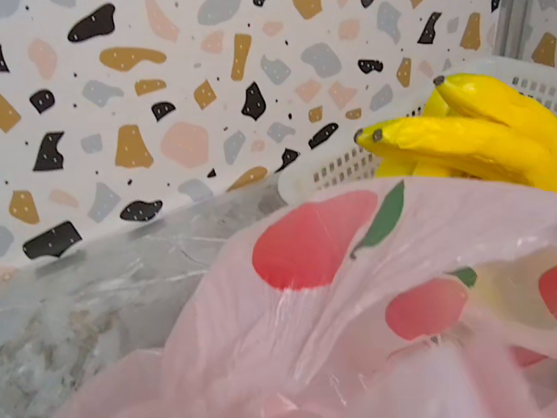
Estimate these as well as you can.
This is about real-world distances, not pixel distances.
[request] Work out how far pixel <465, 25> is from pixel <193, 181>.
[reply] Approximately 17.0 inches.
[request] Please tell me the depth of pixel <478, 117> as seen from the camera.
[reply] Close to 16.2 inches.
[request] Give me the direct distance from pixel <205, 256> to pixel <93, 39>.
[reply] ~8.8 inches
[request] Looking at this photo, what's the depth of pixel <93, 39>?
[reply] The depth is 20.4 inches.
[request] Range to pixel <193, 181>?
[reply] 25.5 inches from the camera.
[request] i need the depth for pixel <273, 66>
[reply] Maybe 24.9 inches.
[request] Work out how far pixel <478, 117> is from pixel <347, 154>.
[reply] I'd say 5.8 inches.
